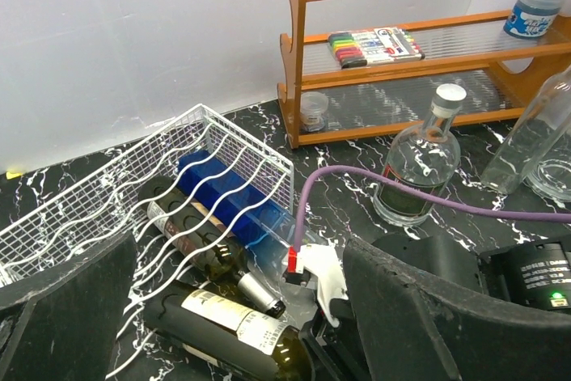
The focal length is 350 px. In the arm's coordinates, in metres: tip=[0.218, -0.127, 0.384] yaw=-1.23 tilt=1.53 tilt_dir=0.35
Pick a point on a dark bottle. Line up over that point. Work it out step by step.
Dark bottle: pixel (238, 339)
Spot straight below the gripper: (257, 374)
Gap right in the image ≈ -0.019 m
Gap up in the image ≈ 0.035 m
Image right, in the arm's axes = (cos(yaw), sin(yaw)) = (cos(-1.23), sin(-1.23)) = (0.334, -0.942)
Image up, in the arm's axes = (-sin(yaw), cos(yaw)) = (0.942, 0.334)
Move = gap right × image right + gap up × image up = -0.019 × (0.334, -0.942) + 0.035 × (0.942, 0.334) = (0.027, 0.030) m
New position = tip + move = (0.218, -0.127) + (0.027, 0.030) = (0.245, -0.097) m
Length of the move = √(0.027² + 0.030²) = 0.040 m
Lined up before the move (within 0.02 m)? 0.040 ≥ 0.02, so no
